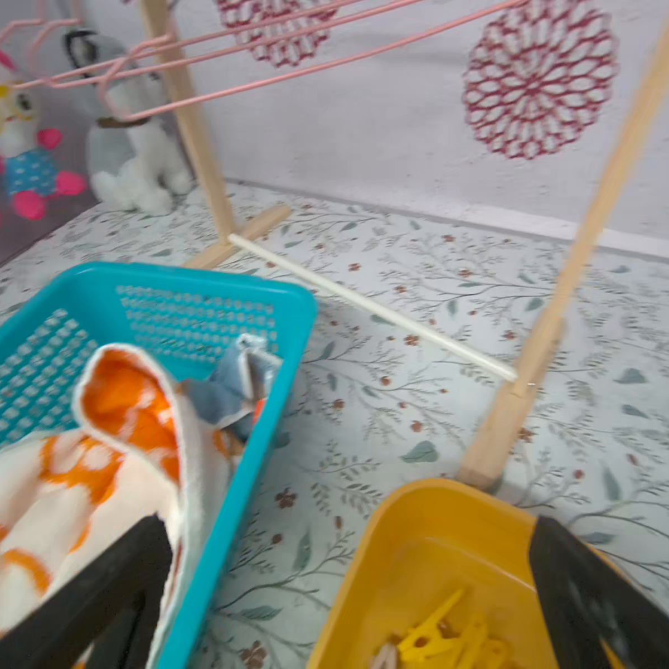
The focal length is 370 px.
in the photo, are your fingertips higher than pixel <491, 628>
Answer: Yes.
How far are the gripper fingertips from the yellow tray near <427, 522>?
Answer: Approximately 20.4 cm.
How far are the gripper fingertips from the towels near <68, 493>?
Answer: Approximately 22.1 cm.
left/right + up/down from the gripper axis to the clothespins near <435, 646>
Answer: 5.3 cm to the right, then 18.6 cm down.
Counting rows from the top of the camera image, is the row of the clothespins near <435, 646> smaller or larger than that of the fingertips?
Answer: Larger.
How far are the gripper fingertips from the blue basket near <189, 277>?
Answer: Approximately 31.0 cm.
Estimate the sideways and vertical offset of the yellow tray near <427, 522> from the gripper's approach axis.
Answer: 5.5 cm to the right, then 15.3 cm down.
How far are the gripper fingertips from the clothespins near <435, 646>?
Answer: Approximately 20.4 cm.
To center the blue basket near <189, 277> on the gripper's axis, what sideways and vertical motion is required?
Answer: 15.2 cm to the left, then 2.9 cm down.
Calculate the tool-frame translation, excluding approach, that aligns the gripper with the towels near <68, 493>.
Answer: 17.3 cm to the left, then 9.8 cm down.
